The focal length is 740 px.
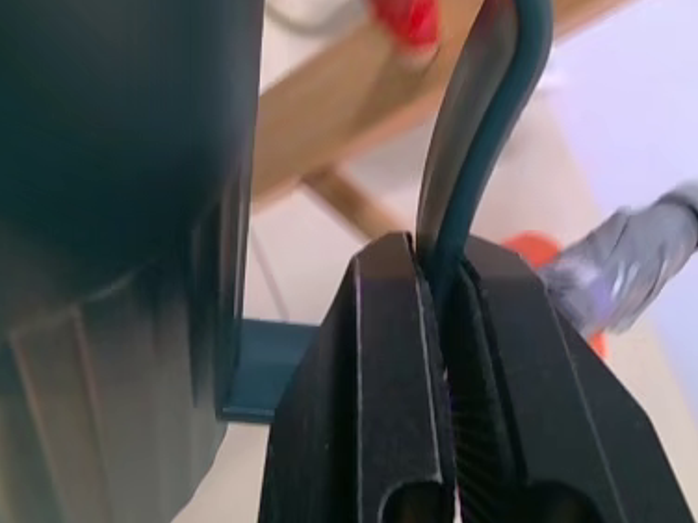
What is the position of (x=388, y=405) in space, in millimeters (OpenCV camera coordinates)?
(3, 12, 65)

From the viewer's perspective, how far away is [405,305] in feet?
0.24

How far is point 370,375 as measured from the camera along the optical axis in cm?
6.7

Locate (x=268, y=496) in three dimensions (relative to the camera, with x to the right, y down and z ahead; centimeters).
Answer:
(-0.7, 2.0, 6.3)

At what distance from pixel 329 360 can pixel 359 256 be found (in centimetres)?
1.4

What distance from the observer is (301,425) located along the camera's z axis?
0.219 feet

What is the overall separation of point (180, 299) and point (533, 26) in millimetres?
52

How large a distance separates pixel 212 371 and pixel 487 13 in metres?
0.06

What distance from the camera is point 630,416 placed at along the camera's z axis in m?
0.07

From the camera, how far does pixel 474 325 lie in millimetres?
73

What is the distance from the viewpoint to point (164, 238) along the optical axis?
8.1 centimetres

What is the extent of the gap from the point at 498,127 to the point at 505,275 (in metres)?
0.02

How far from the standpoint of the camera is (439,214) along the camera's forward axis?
81 mm

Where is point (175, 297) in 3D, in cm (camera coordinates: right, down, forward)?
(-2.1, 0.4, 8.9)

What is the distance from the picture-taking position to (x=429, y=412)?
65 mm

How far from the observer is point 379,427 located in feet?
0.21
